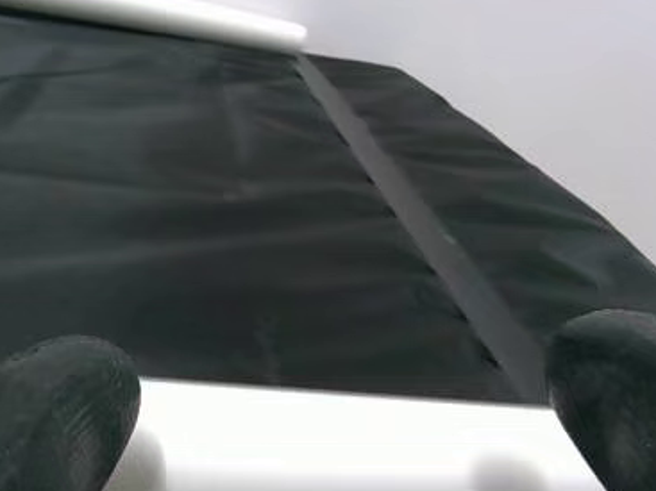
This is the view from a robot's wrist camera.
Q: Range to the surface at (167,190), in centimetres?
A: 27.5
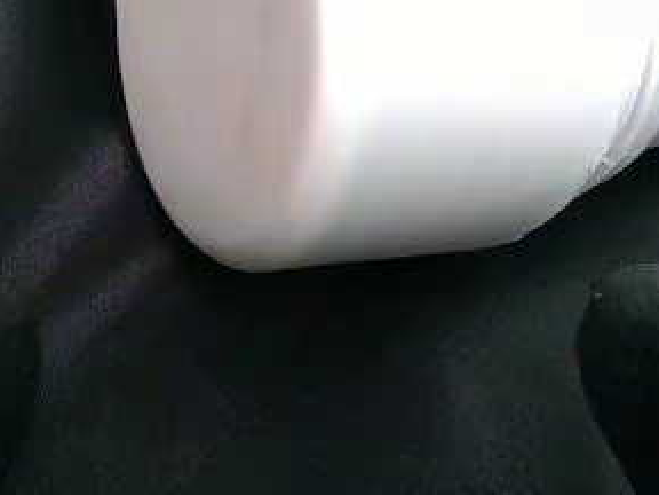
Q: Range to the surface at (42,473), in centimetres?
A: 9.8
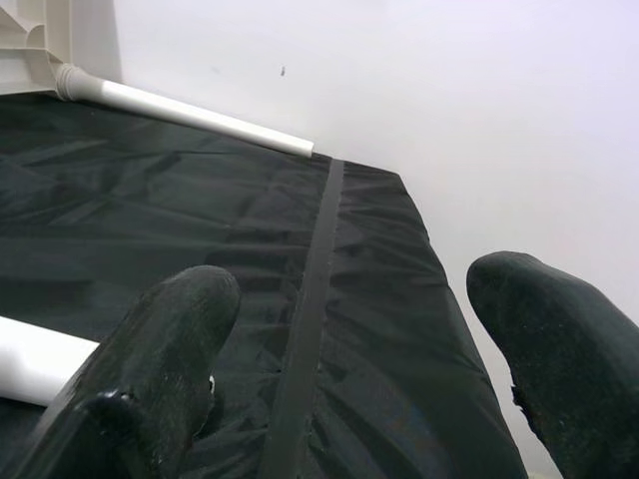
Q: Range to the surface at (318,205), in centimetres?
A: 42.5
